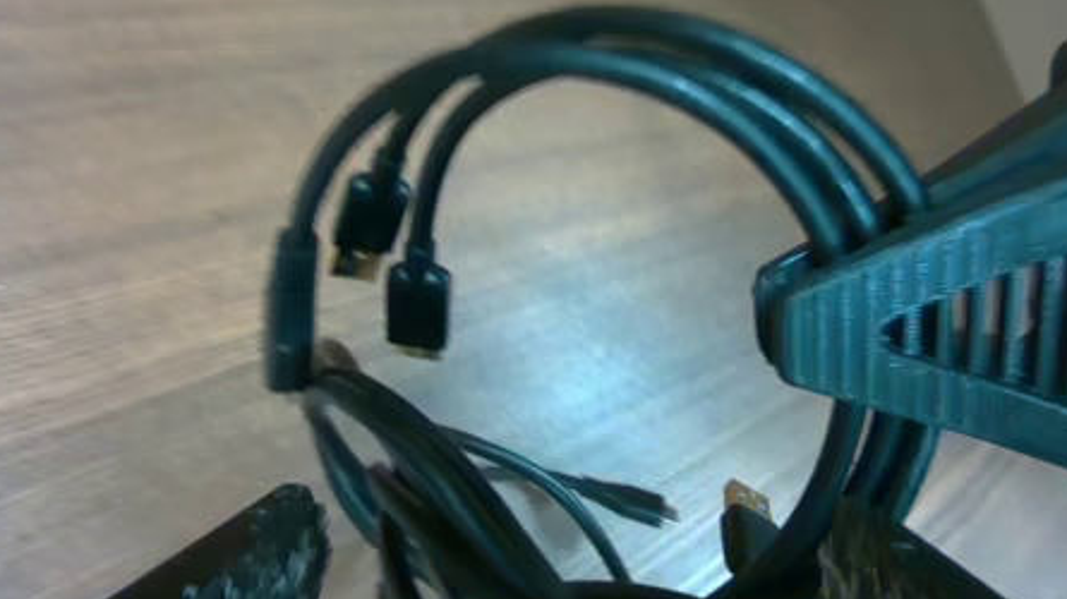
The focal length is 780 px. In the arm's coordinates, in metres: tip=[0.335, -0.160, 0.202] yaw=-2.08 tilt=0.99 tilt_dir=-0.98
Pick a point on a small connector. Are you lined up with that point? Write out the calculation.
Small connector: pixel (377, 195)
Where the gripper would land if it went straight down: (212, 547)
Offset right in the image ≈ -0.007 m, ignoring height (the point only appears right of the landing spot because of the viewpoint)
Offset up in the image ≈ 0.072 m
Image right, in the arm's axes = (cos(yaw), sin(yaw)) = (cos(-2.08), sin(-2.08)) = (-0.487, -0.873)
Image up, in the arm's axes = (-sin(yaw), cos(yaw)) = (0.873, -0.487)
Move = offset right × image right + offset up × image up = -0.007 × (-0.487, -0.873) + 0.072 × (0.873, -0.487) = (0.066, -0.029) m
Goal = tip + move = (0.335, -0.160) + (0.066, -0.029) = (0.401, -0.189) m
Length of the move = √(0.066² + (-0.029)²) = 0.072 m
Lined up (within 0.02 m)? 0.072 ≥ 0.02, so no
